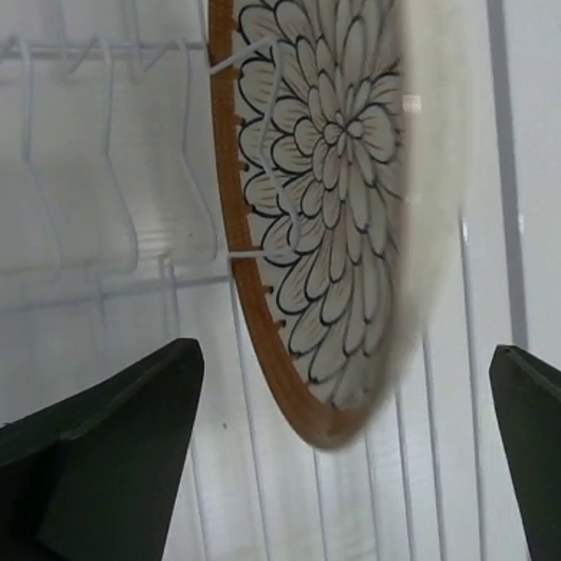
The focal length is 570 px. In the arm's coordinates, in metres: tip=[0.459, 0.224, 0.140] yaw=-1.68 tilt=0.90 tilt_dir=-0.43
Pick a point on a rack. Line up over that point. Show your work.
Rack: at (238, 553)
Where the gripper would land: (262, 326)
Gap right in the image ≈ 0.002 m
Gap up in the image ≈ -0.130 m
Image right, in the arm's axes = (cos(yaw), sin(yaw)) = (cos(-1.68), sin(-1.68)) = (-0.109, -0.994)
Image up, in the arm's axes = (-sin(yaw), cos(yaw)) = (0.994, -0.109)
Move = gap right * image right + gap up * image up = 0.002 * (-0.109, -0.994) + (-0.130) * (0.994, -0.109) = (-0.129, 0.012) m
New position = tip + move = (0.459, 0.224) + (-0.129, 0.012) = (0.330, 0.236) m
Distance to move = sqrt((-0.129)^2 + 0.012^2) = 0.130 m
Already lined up (within 0.02 m)? 0.130 >= 0.02, so no
